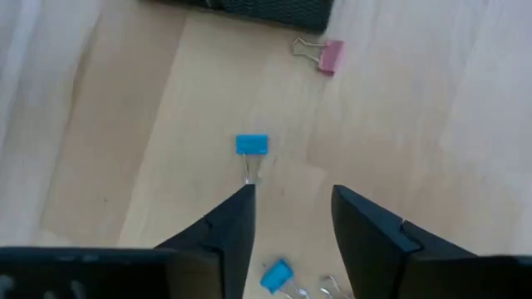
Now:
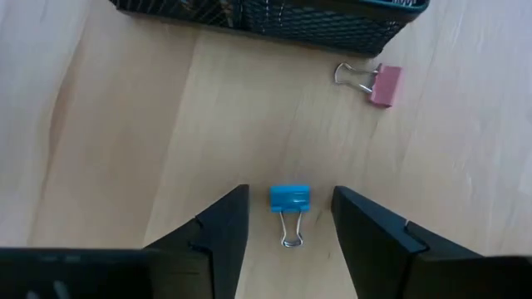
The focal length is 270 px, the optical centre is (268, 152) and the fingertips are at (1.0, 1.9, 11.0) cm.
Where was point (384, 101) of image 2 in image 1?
[329, 69]
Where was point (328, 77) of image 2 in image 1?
[286, 50]
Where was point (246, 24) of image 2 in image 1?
[222, 4]
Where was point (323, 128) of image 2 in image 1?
[282, 91]
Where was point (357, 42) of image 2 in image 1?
[310, 20]
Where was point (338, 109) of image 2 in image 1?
[294, 75]
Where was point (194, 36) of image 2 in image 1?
[184, 15]
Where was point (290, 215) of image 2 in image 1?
[252, 158]
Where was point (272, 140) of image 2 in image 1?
[241, 100]
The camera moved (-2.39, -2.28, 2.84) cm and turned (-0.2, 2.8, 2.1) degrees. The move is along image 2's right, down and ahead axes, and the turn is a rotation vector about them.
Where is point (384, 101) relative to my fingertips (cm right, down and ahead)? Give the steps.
Match in image 1: (329, 69)
Lens distortion: small
Without the rotation = (329, 69) rotated by (0.2, -2.8, -2.1) degrees = (312, 67)
Shift in x = 312 - 384 = -72 px
Pixels from centre = 312 - 268 = 44 px
Depth = (focal length · move right - pixels from centre · move ahead) / shift = (270 · (-2.39) - 44 · 2.84) / (-72) = (-645.3 - 124.96) / (-72) = -770.26 / (-72) = 10.7 cm
Right of the camera = (x - centre x) · depth / focal length = (384 - 268) · 10.7 / 270 = 4.6 cm
Down from the camera = (y - centre y) · depth / focal length = (101 - 152) · 10.7 / 270 = -2.0 cm
From the fingertips = (right, down, depth) - fingertips = (4.6, -2.0, 10.7) - (1.0, 1.9, 11.0) = (3.6, -3.9, -0.3) cm
Between the fingers? no
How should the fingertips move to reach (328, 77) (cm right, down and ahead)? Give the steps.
Match in image 1: (286, 50)
Lens distortion: small
Without the rotation = (286, 50) rotated by (0.2, -2.8, -2.1) degrees = (269, 49)
Shift in x = 269 - 328 = -59 px
Pixels from centre = 269 - 268 = 1 px
Depth = (focal length · move right - pixels from centre · move ahead) / shift = (270 · (-2.39) - 1 · 2.84) / (-59) = (-645.3 - 2.84) / (-59) = -648.14 / (-59) = 11.0 cm
Right of the camera = (x - centre x) · depth / focal length = (328 - 268) · 11.0 / 270 = 2.4 cm
Down from the camera = (y - centre y) · depth / focal length = (77 - 152) · 11.0 / 270 = -3.1 cm
From the fingertips = (right, down, depth) - fingertips = (2.4, -3.1, 11.0) - (1.0, 1.9, 11.0) = (1.4, -5.0, 0.0) cm
Between the fingers? no
